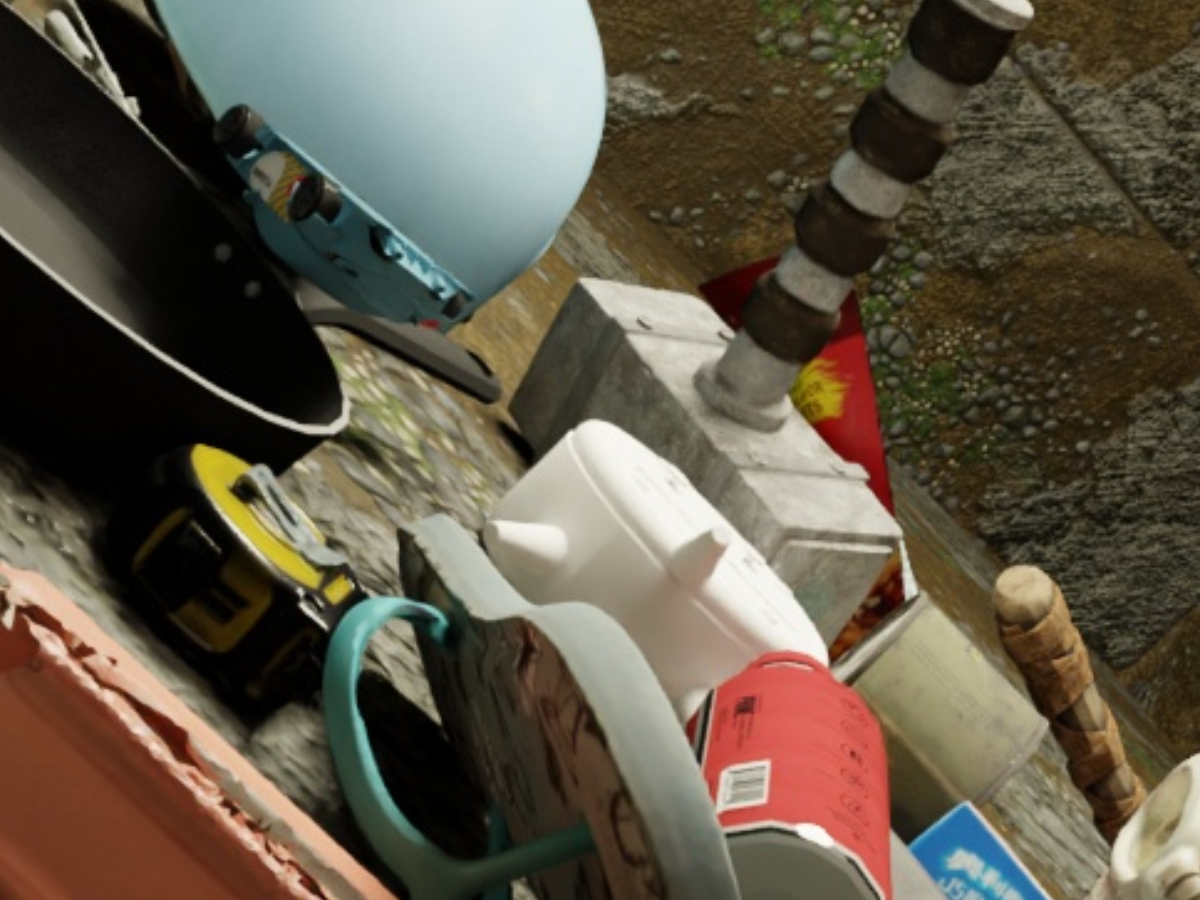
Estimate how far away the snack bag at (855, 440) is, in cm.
101.9
